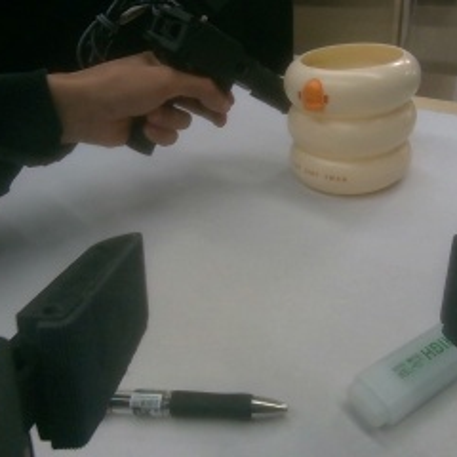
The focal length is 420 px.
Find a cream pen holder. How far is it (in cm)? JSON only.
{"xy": [351, 80], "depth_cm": 28.2}
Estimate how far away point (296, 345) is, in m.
0.22
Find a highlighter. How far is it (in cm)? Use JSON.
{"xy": [393, 387], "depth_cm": 17.8}
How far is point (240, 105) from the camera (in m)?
0.54
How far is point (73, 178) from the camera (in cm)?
41.5
